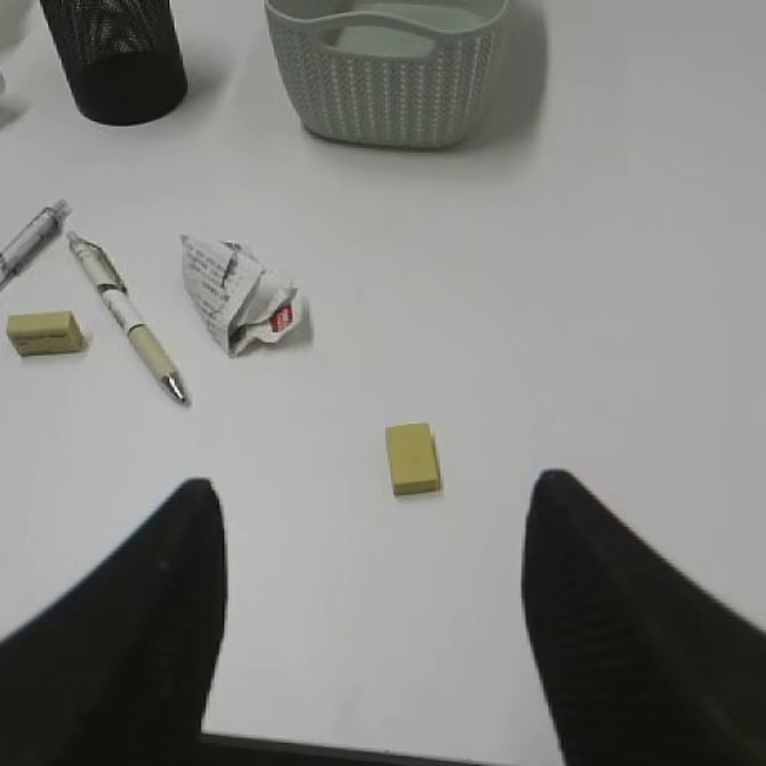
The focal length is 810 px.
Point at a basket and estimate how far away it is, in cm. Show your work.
Position in the image: (399, 73)
Opposite edges: (281, 73), (497, 73)
Span in pixels = 497 - 281 = 216 px
True span ~ 13.2 cm
Depth = focal length * true span / span in pixels = 810 * 13.2 / 216 = 49.5 cm
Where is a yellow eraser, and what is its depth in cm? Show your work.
Position in the image: (409, 444)
Opposite edges: (408, 426), (417, 492)
Span in pixels = sqrt((417 - 408)**2 + (492 - 426)**2) = 67 px
True span ~ 3.2 cm
Depth = focal length * true span / span in pixels = 810 * 3.2 / 67 = 38.7 cm
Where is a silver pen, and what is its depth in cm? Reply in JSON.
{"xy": [44, 228], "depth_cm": 48.2}
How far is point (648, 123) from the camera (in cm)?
54.1
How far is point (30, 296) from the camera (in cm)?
45.9
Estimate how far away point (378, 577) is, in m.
0.35
